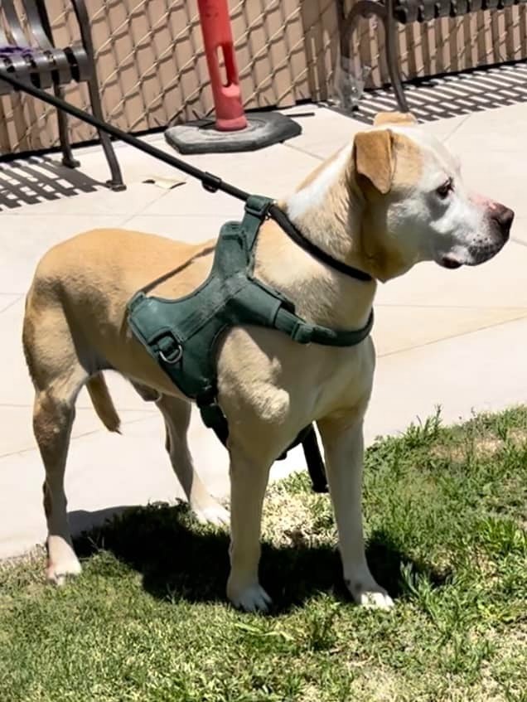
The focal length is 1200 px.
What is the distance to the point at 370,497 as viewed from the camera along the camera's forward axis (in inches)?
157

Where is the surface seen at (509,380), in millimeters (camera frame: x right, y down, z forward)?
(973, 115, 4750)

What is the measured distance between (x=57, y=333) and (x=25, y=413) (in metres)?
1.42

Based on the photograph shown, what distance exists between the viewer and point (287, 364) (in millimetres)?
3045

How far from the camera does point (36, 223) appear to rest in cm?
680

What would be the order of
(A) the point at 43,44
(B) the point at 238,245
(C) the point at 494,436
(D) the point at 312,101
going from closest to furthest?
(B) the point at 238,245 → (C) the point at 494,436 → (A) the point at 43,44 → (D) the point at 312,101

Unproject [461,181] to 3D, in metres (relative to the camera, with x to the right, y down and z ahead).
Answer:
(0.49, -0.42, 2.95)

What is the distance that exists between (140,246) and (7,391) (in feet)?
5.77

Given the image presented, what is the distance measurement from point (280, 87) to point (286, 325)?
597cm

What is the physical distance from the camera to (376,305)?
220 inches

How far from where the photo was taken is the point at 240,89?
8359 mm

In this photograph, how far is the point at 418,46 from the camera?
29.9 feet

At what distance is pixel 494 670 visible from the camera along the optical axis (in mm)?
3133

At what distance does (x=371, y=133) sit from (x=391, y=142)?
0.06 m

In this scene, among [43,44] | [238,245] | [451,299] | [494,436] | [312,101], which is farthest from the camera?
[312,101]

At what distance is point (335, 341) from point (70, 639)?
3.78 feet

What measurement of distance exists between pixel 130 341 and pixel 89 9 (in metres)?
5.11

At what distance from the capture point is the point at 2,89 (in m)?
6.81

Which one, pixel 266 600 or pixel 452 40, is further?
pixel 452 40

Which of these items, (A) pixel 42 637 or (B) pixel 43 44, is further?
(B) pixel 43 44

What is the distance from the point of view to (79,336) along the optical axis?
351cm

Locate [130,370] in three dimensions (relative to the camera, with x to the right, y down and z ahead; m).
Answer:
(-0.38, 0.05, 3.46)

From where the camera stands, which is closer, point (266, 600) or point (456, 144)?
point (266, 600)
